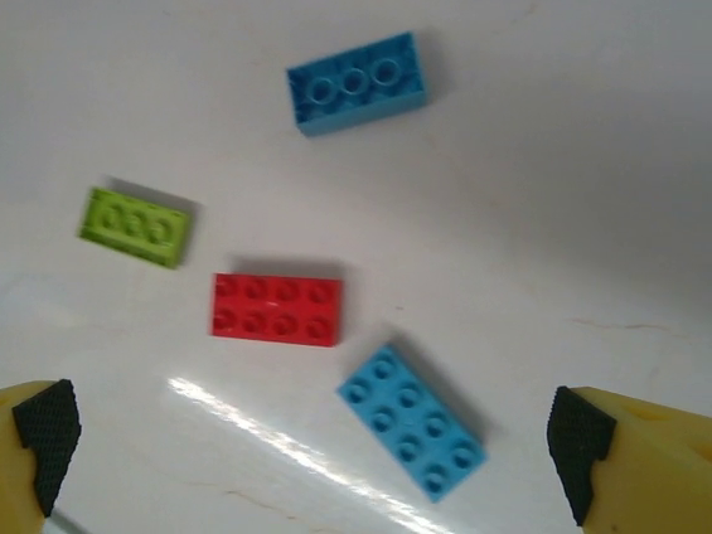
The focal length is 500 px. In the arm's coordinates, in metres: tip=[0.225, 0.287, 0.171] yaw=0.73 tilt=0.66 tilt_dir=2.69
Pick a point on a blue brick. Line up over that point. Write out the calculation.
Blue brick: pixel (419, 430)
Where the gripper would land: (402, 343)
Offset right in the picture: about 0.009 m
Offset up in the picture: about -0.035 m
Picture right, in the arm's axes = (cos(yaw), sin(yaw)) = (cos(0.73), sin(0.73)) = (0.745, 0.667)
Picture up, in the arm's axes = (-sin(yaw), cos(yaw)) = (-0.667, 0.745)
Move = offset right * picture right + offset up * picture up = 0.009 * (0.745, 0.667) + (-0.035) * (-0.667, 0.745) = (0.030, -0.020) m
Goal = tip + move = (0.225, 0.287) + (0.030, -0.020) = (0.255, 0.267) m
Length of the move = sqrt(0.030^2 + (-0.020)^2) = 0.036 m
Lined up to begin with (within 0.02 m)? 0.036 >= 0.02, so no
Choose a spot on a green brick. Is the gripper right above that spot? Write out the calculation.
Green brick: pixel (134, 226)
Where the gripper would land: (402, 343)
Offset right in the picture: about -0.146 m
Offset up in the picture: about 0.062 m
Picture right, in the arm's axes = (cos(yaw), sin(yaw)) = (cos(0.73), sin(0.73)) = (0.745, 0.667)
Picture up, in the arm's axes = (-sin(yaw), cos(yaw)) = (-0.667, 0.745)
Move = offset right * picture right + offset up * picture up = -0.146 * (0.745, 0.667) + 0.062 * (-0.667, 0.745) = (-0.150, -0.051) m
Goal = tip + move = (0.225, 0.287) + (-0.150, -0.051) = (0.075, 0.236) m
Length of the move = sqrt((-0.150)^2 + (-0.051)^2) = 0.158 m
Lined up (within 0.02 m)? 0.158 >= 0.02, so no
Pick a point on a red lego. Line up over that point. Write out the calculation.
Red lego: pixel (260, 307)
Where the gripper would land: (402, 343)
Offset right in the picture: about -0.065 m
Offset up in the picture: about 0.017 m
Picture right, in the arm's axes = (cos(yaw), sin(yaw)) = (cos(0.73), sin(0.73)) = (0.745, 0.667)
Picture up, in the arm's axes = (-sin(yaw), cos(yaw)) = (-0.667, 0.745)
Move = offset right * picture right + offset up * picture up = -0.065 * (0.745, 0.667) + 0.017 * (-0.667, 0.745) = (-0.060, -0.031) m
Goal = tip + move = (0.225, 0.287) + (-0.060, -0.031) = (0.165, 0.256) m
Length of the move = sqrt((-0.060)^2 + (-0.031)^2) = 0.068 m
Lined up to begin with (within 0.02 m)? 0.068 >= 0.02, so no
